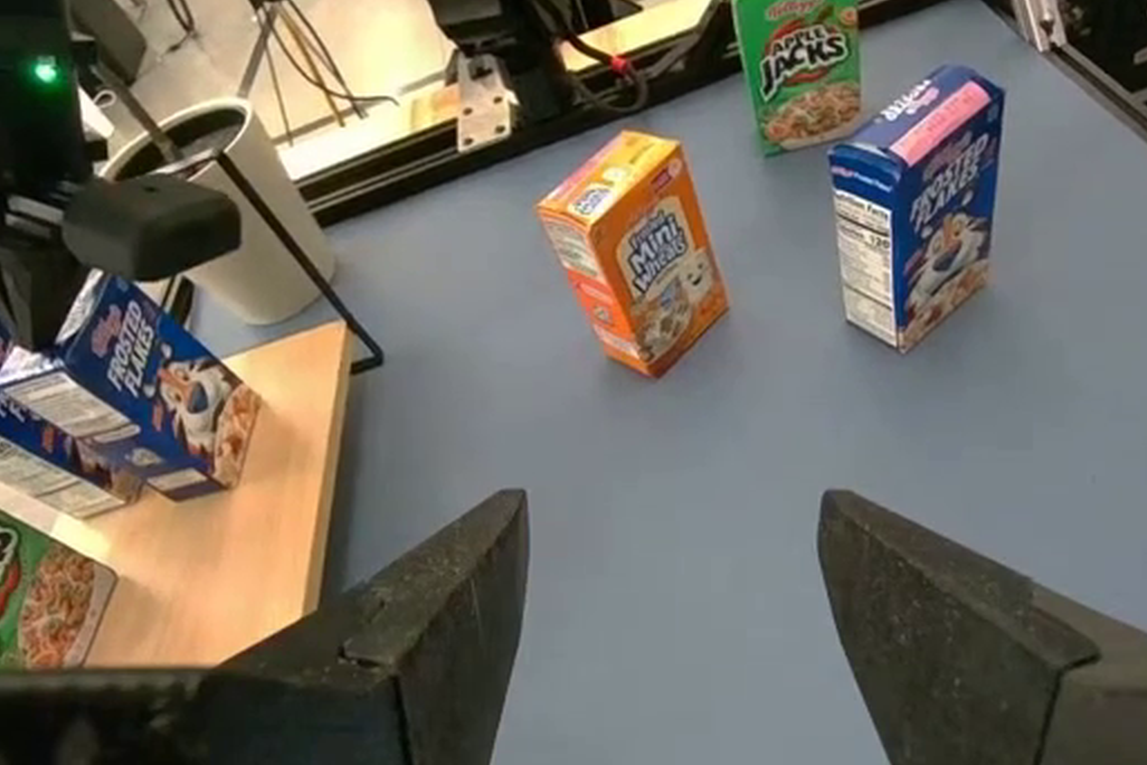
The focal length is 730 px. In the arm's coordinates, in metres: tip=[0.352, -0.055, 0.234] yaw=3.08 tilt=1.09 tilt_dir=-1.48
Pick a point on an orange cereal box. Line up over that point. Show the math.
Orange cereal box: pixel (620, 215)
Going straight down, the gripper lands: below the picture
Error right in the picture ≈ -0.039 m
Error up in the picture ≈ 0.247 m
Picture right, in the arm's axes = (cos(yaw), sin(yaw)) = (cos(3.08), sin(3.08)) = (-0.998, 0.062)
Picture up, in the arm's axes = (-sin(yaw), cos(yaw)) = (-0.062, -0.998)
Move = error right * picture right + error up * picture up = -0.039 * (-0.998, 0.062) + 0.247 * (-0.062, -0.998) = (0.024, -0.249) m
Target = tip + move = (0.352, -0.055) + (0.024, -0.249) = (0.376, -0.304) m
Length of the move = sqrt(0.024^2 + (-0.249)^2) = 0.250 m
Lined up before the move (within 0.02 m)? 0.250 >= 0.02, so no
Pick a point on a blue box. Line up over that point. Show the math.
Blue box: pixel (920, 162)
Going straight down, the gripper lands: below the picture
Error right in the picture ≈ 0.096 m
Error up in the picture ≈ 0.223 m
Picture right, in the arm's axes = (cos(yaw), sin(yaw)) = (cos(3.08), sin(3.08)) = (-0.998, 0.062)
Picture up, in the arm's axes = (-sin(yaw), cos(yaw)) = (-0.062, -0.998)
Move = error right * picture right + error up * picture up = 0.096 * (-0.998, 0.062) + 0.223 * (-0.062, -0.998) = (-0.110, -0.217) m
Target = tip + move = (0.352, -0.055) + (-0.110, -0.217) = (0.242, -0.272) m
Length of the move = sqrt((-0.110)^2 + (-0.217)^2) = 0.243 m
Lined up before the move (within 0.02 m)? 0.243 >= 0.02, so no
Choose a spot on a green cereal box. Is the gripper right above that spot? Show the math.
Green cereal box: pixel (794, 19)
Going straight down, the gripper lands: below the picture
Error right in the picture ≈ 0.074 m
Error up in the picture ≈ 0.418 m
Picture right, in the arm's axes = (cos(yaw), sin(yaw)) = (cos(3.08), sin(3.08)) = (-0.998, 0.062)
Picture up, in the arm's axes = (-sin(yaw), cos(yaw)) = (-0.062, -0.998)
Move = error right * picture right + error up * picture up = 0.074 * (-0.998, 0.062) + 0.418 * (-0.062, -0.998) = (-0.100, -0.413) m
Target = tip + move = (0.352, -0.055) + (-0.100, -0.413) = (0.252, -0.468) m
Length of the move = sqrt((-0.100)^2 + (-0.413)^2) = 0.425 m
Lined up (within 0.02 m)? 0.425 >= 0.02, so no
